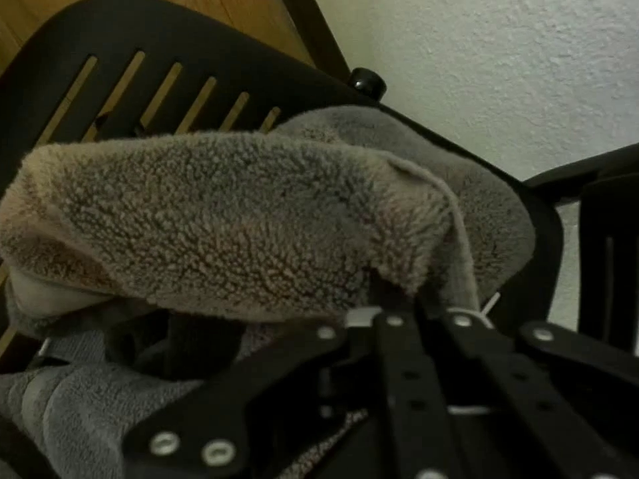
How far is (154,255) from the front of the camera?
0.17 m

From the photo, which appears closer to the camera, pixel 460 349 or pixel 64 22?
pixel 460 349

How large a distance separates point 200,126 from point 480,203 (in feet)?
0.76

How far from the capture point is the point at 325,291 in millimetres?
174

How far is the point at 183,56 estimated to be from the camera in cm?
35.5

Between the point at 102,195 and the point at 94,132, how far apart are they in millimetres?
202

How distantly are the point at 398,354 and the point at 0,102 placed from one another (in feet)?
1.12

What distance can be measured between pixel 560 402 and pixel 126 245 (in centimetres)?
14.4

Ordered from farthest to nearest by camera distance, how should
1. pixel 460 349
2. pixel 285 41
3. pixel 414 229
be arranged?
1. pixel 285 41
2. pixel 414 229
3. pixel 460 349

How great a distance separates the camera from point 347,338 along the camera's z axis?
4.79 inches

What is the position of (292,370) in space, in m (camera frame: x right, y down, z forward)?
(-0.006, 0.028, 0.105)

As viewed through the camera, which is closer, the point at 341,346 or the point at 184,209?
the point at 341,346

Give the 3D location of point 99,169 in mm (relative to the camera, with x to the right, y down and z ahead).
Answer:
(-80, -25, 177)

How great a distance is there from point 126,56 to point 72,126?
6.1cm

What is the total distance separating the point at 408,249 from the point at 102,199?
10.9 cm

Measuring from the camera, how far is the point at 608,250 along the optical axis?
1.156 ft

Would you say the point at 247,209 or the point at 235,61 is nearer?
the point at 247,209

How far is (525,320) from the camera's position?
0.43 m

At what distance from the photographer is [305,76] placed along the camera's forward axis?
37.8cm

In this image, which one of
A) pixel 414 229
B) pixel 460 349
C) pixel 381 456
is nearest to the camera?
pixel 381 456

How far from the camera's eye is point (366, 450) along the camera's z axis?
8.5 centimetres

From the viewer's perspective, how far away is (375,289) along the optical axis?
0.512ft

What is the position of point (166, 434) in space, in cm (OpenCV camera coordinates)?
(-2.7, 3.4, 8.6)
